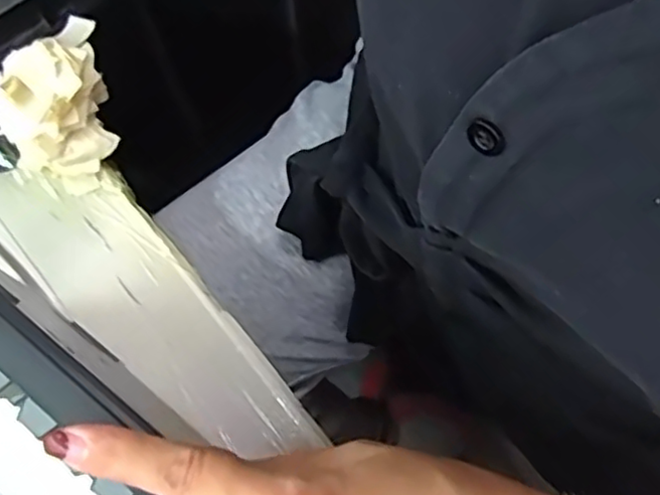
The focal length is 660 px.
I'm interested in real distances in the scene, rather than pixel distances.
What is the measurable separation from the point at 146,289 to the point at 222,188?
4.38 inches

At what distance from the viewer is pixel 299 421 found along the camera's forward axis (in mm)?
361

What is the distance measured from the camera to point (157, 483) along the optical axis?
0.668 ft

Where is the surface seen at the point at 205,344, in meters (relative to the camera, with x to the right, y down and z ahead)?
(-0.072, 0.057, 0.380)

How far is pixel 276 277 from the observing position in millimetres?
458

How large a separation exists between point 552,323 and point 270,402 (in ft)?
0.563

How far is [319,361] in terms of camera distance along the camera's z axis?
49.9 cm

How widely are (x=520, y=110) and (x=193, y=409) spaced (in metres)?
0.256

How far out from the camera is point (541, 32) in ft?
0.561

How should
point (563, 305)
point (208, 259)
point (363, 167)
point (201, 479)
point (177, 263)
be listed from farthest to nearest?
point (208, 259) > point (177, 263) > point (363, 167) > point (563, 305) > point (201, 479)

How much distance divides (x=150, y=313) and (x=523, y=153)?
0.260 meters

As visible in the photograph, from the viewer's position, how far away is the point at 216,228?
1.505 ft

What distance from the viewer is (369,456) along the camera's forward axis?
21.7 centimetres

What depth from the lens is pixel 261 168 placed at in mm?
475

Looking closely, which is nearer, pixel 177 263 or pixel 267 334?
pixel 177 263

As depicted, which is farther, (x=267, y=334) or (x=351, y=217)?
(x=267, y=334)

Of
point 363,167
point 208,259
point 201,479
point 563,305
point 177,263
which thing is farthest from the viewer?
point 208,259

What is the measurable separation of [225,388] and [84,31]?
0.749 feet

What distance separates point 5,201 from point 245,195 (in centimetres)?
15.1

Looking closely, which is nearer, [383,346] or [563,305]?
[563,305]

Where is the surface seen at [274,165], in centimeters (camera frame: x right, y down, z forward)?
(-4.0, -5.7, 47.3)

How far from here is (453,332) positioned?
1.132 feet

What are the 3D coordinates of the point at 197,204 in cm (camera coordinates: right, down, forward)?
(-9.4, -2.9, 47.1)
